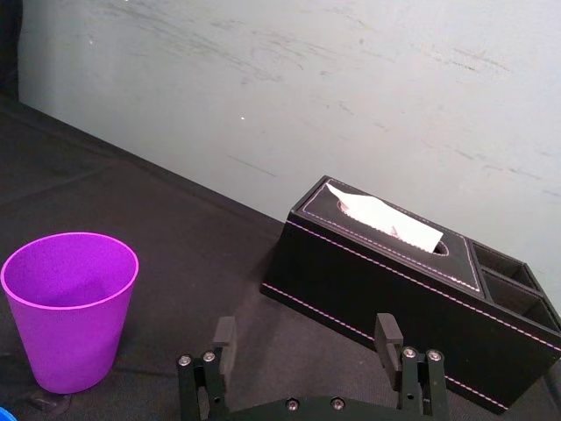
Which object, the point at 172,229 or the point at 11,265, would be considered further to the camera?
the point at 172,229

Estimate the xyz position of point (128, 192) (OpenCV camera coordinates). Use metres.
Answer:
(-0.191, -0.029, 0.421)

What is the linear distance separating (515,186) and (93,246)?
0.650 meters

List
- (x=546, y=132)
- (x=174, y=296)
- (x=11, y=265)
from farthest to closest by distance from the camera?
1. (x=546, y=132)
2. (x=174, y=296)
3. (x=11, y=265)

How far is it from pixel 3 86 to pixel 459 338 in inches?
36.31

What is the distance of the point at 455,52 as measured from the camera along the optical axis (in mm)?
555

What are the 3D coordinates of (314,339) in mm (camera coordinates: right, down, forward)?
(27, 111, 309)

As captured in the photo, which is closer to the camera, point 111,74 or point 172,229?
point 172,229

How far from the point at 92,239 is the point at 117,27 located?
71.4 centimetres

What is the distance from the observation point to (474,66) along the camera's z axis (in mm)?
553

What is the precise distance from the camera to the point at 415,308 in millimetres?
287

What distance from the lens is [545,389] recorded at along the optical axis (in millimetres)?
344

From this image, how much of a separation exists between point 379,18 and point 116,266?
0.574m

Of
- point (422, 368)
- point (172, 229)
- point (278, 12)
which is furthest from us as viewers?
point (278, 12)

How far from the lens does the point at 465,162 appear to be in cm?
60.8

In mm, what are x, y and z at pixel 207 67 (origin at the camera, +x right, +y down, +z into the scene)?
(-157, -305, 703)

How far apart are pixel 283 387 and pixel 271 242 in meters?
0.192

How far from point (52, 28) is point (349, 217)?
87.8 cm

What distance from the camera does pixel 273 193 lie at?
0.756 metres

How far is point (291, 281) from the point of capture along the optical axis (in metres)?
0.323

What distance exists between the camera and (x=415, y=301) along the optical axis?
0.935 ft

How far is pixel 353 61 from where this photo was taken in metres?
0.610

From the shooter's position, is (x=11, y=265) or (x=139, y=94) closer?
(x=11, y=265)
